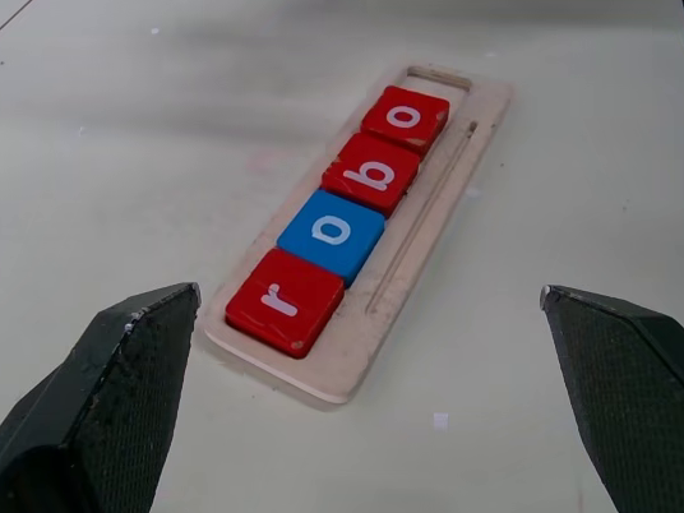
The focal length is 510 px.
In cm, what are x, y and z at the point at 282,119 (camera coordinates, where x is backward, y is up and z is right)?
(-22.4, 6.1, -2.7)

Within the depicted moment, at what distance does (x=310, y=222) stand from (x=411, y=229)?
36 millimetres

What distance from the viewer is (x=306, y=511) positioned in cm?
13.0

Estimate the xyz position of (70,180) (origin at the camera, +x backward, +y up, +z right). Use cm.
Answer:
(-20.5, 3.2, -11.3)

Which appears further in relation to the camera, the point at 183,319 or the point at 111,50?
the point at 111,50

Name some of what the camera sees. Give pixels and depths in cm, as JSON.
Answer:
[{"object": "tray", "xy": [434, 226], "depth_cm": 18.4}]

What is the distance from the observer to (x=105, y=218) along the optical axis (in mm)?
192

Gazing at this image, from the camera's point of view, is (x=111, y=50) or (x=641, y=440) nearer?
(x=641, y=440)

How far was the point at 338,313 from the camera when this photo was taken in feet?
0.54

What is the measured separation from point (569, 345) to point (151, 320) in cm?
7.4

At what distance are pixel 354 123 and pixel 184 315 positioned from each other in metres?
0.15

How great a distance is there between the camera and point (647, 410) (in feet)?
0.23

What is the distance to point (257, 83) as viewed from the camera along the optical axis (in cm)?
23.9

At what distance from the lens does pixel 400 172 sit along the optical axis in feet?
0.64

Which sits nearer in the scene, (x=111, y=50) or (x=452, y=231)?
(x=452, y=231)

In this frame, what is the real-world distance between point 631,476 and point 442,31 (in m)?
0.24

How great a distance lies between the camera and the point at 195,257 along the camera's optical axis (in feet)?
0.59

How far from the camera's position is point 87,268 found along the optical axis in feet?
0.58
